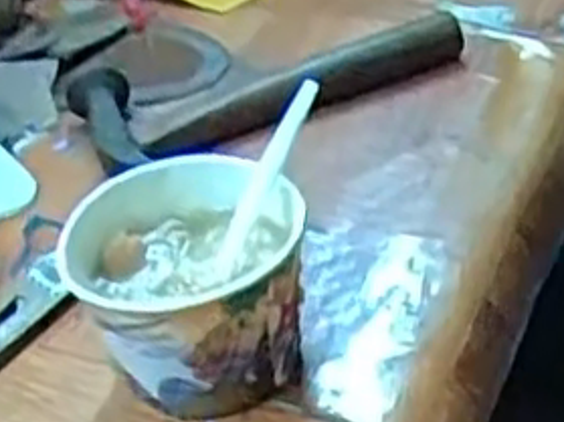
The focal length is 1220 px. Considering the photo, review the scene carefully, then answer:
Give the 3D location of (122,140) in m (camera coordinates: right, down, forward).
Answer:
(-0.086, -0.038, 0.661)

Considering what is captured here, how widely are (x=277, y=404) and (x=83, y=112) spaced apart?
10.43 inches

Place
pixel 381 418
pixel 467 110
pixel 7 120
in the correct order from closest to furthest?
pixel 381 418 < pixel 467 110 < pixel 7 120

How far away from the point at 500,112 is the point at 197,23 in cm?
21.7

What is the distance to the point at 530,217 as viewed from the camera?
2.001ft

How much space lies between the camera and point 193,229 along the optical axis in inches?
21.65

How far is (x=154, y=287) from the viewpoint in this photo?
0.520 m

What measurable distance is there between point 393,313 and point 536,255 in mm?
92

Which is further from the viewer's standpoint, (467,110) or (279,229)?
(467,110)

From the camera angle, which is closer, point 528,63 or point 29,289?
point 29,289

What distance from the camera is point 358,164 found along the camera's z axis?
0.637 metres

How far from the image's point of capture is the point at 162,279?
52.6 cm

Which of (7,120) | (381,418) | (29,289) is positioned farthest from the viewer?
(7,120)

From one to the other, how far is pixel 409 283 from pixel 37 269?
0.182m

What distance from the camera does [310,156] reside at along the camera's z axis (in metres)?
0.645

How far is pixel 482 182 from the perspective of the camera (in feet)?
2.018

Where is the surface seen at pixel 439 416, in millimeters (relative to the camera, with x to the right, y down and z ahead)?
(66, 86, 510)

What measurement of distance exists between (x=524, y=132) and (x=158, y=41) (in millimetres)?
245

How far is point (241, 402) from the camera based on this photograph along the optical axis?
51.3cm

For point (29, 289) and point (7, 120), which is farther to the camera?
point (7, 120)

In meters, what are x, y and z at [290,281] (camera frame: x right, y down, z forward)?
(0.003, 0.028, 0.491)

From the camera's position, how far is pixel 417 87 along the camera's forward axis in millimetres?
676

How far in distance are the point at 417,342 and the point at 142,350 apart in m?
0.124
